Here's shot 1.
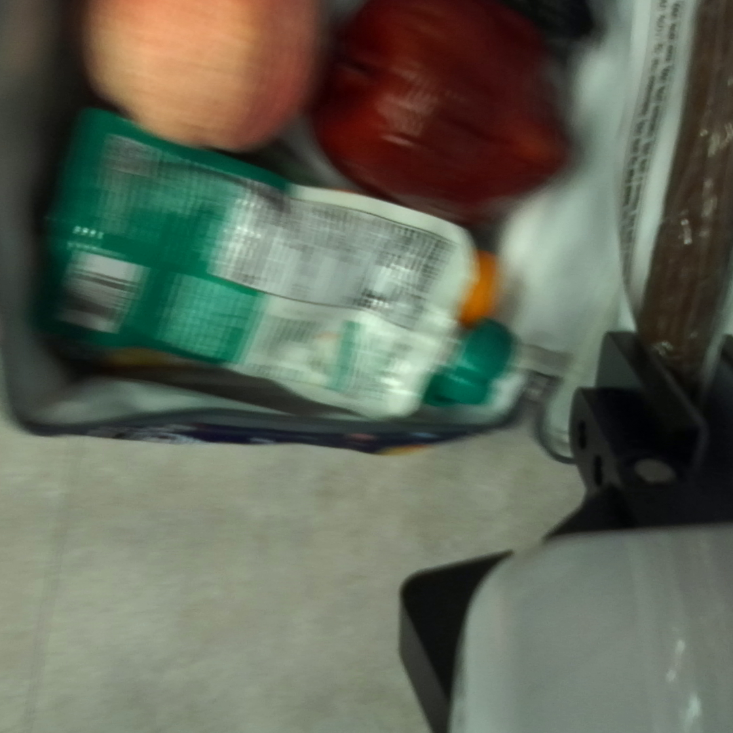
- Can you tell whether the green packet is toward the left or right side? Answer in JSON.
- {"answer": "left"}
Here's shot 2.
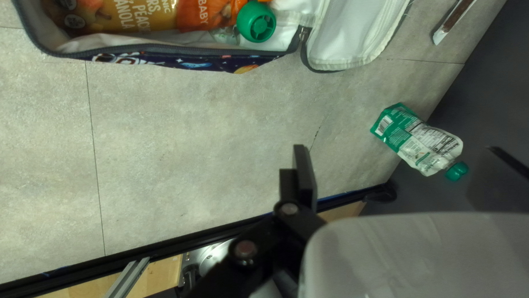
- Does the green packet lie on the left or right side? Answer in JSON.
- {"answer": "right"}
